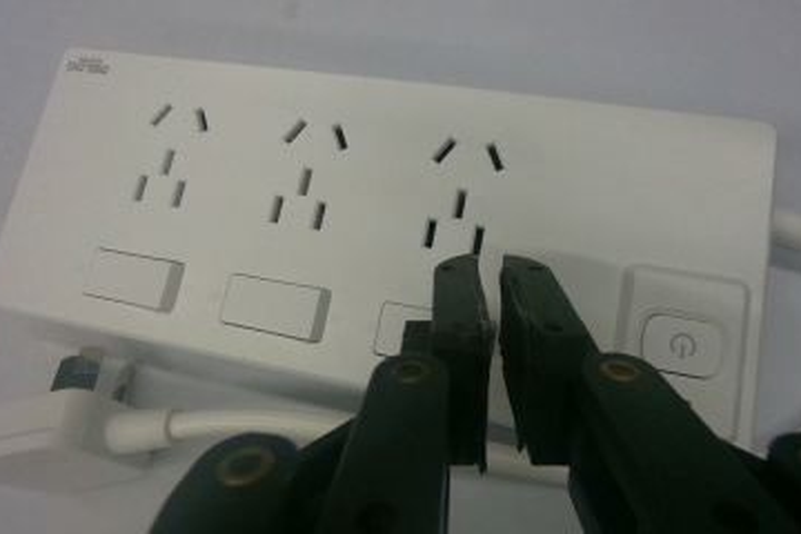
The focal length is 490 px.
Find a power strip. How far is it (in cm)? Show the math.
Position in the image: (248, 199)
Edge pixels: (23, 179), (761, 285)
Size in the image = √((761 − 23)² + (285 − 179)²) = 746 px
Physical size ≈ 21.0 cm
Distance = focal length × physical size ÷ size in the image = 490 × 21.0 ÷ 746 = 13.8 cm
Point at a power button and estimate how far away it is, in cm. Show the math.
Position in the image: (681, 343)
Edge pixels: (644, 339), (721, 353)
Size in the image = √((721 − 644)² + (353 − 339)²) = 78 px
Physical size ≈ 1.7 cm
Distance = focal length × physical size ÷ size in the image = 490 × 1.7 ÷ 78 = 10.7 cm
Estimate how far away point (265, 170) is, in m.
0.137
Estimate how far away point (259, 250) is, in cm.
13.3
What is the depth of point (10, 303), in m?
0.141
